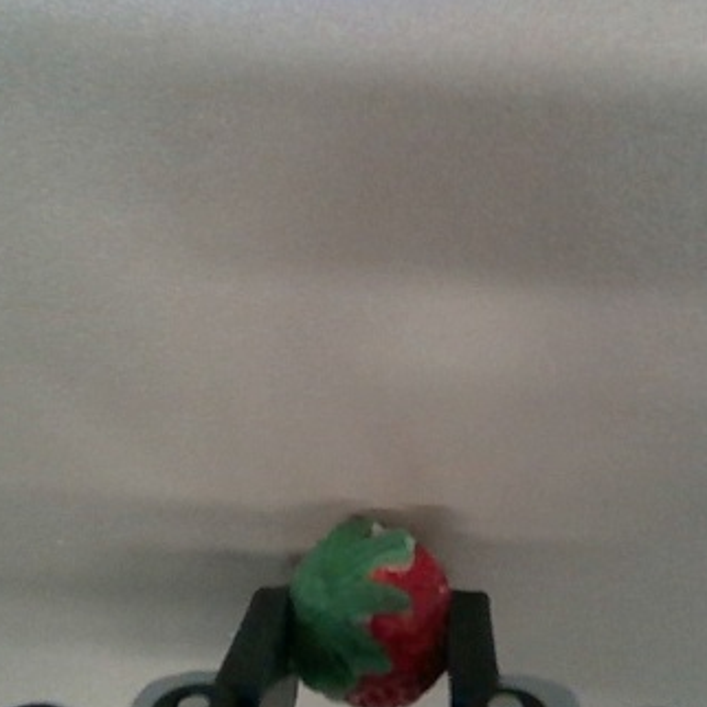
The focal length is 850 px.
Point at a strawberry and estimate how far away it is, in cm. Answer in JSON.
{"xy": [369, 593], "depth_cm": 14.2}
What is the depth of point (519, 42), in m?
0.130
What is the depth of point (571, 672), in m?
0.175
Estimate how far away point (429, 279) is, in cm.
14.4
